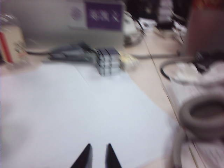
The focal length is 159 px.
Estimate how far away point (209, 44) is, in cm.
56.4
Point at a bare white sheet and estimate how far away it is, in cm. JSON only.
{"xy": [70, 115], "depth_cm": 31.2}
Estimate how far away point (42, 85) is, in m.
0.394
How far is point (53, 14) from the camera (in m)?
0.523
